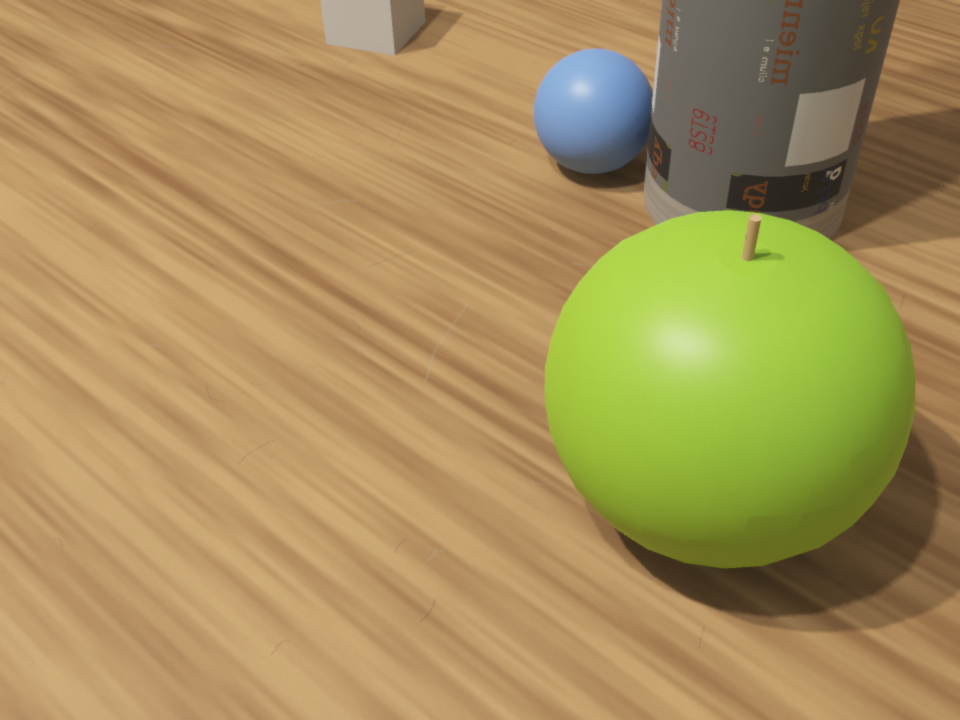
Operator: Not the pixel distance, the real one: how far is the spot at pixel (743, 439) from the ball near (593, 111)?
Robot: About 17.3 centimeters.
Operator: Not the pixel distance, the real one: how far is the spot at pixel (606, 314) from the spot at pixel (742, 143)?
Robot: About 11.7 centimeters.
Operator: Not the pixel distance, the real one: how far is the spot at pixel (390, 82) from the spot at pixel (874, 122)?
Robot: About 19.2 centimeters.
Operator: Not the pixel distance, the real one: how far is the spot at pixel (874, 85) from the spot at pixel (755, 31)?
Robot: About 4.9 centimeters.
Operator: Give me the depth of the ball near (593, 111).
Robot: About 34.5 centimeters.
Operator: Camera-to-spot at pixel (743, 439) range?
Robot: About 20.3 centimeters.
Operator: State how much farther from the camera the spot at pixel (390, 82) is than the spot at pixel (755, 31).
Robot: About 14.3 centimeters.
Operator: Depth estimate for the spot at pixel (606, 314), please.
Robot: About 22.0 centimeters.
